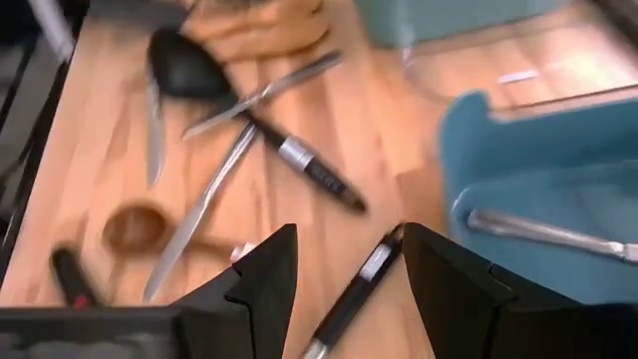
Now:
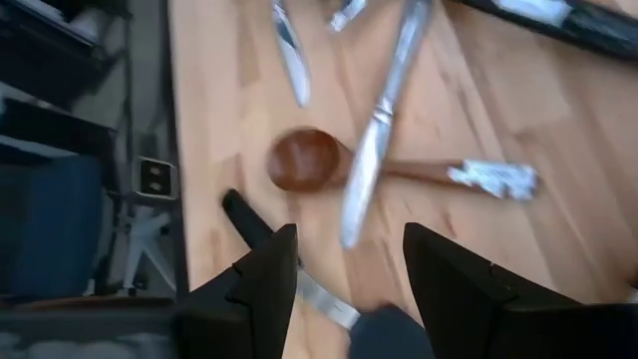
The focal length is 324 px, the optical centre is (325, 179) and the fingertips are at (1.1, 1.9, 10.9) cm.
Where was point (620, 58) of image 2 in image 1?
[339, 198]
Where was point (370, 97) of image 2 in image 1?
[199, 190]
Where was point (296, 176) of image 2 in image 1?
[125, 238]
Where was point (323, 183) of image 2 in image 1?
[148, 247]
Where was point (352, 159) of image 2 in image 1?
[174, 232]
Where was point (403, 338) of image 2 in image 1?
out of view
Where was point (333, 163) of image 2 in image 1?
[159, 233]
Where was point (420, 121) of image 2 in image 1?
[228, 212]
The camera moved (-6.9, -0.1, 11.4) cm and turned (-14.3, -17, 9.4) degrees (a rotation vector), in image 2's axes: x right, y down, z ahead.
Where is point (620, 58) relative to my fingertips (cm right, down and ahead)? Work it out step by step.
In image 1: (339, 198)
Lens distortion: small
With the camera's turn undone = (339, 198) rotated by (14.3, 17, -9.4) degrees = (437, 104)
Disparity in x = 437 - 620 = -183 px
Pixels from centre = 437 - 325 = 112 px
Depth = (focal length * move right - pixels from centre * move ahead) / disparity = (324 * (-6.9) - 112 * 11.4) / (-183) = (-2235.6 - 1276.8) / (-183) = -3512.4 / (-183) = 19.2 cm
Right of the camera ≈ 17.7 cm
Down from the camera ≈ -7.2 cm
From the fingertips = (right, down, depth) - fingertips = (17.7, -7.2, 19.2) - (1.1, 1.9, 10.9) = (16.6, -9.1, 8.3) cm
If I closed now, would that point be between the fingertips? no
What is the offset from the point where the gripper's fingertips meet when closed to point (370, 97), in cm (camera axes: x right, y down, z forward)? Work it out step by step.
In image 1: (199, 190)
Lens distortion: small
With the camera's turn undone = (199, 190) rotated by (14.3, 17, -9.4) degrees = (297, 122)
Disparity in x = 297 - 370 = -73 px
Pixels from centre = 297 - 325 = -28 px
Depth = (focal length * move right - pixels from centre * move ahead) / disparity = (324 * (-6.9) - (-28) * 11.4) / (-73) = (-2235.6 - (-319.2)) / (-73) = -1916.4 / (-73) = 26.3 cm
Right of the camera = (x - centre x) * depth / focal length = (370 - 325) * 26.3 / 324 = 3.7 cm
Down from the camera = (y - centre y) * depth / focal length = (97 - 179) * 26.3 / 324 = -6.7 cm
From the fingertips = (right, down, depth) - fingertips = (3.7, -6.7, 26.3) - (1.1, 1.9, 10.9) = (2.6, -8.6, 15.4) cm
If I closed now, would that point be between the fingertips? no
